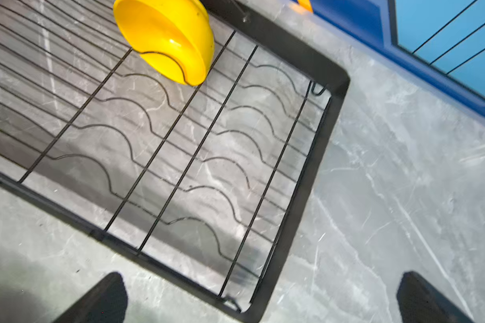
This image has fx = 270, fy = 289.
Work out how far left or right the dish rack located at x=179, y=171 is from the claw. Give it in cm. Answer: 10.0 to the left
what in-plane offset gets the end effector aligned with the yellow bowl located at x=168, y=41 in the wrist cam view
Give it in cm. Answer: 11.6 to the left; 3.2 up
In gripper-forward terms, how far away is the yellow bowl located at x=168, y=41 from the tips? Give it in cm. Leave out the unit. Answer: 28.1
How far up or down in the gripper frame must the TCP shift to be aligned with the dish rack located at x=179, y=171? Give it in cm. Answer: 9.2 down
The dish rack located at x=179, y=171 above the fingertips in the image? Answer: yes
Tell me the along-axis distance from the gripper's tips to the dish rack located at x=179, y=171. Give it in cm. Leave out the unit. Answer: 20.1
